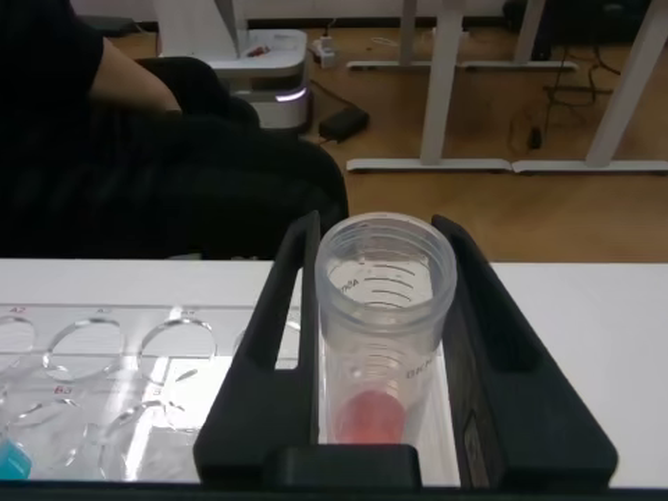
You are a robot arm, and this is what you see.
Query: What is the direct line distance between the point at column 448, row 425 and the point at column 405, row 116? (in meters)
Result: 1.89 m.
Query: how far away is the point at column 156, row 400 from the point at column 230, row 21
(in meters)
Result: 1.70 m.
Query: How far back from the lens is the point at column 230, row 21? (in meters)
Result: 1.63 m.
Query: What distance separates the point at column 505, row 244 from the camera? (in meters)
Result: 1.35 m.
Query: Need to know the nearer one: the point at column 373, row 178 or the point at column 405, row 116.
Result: The point at column 373, row 178.
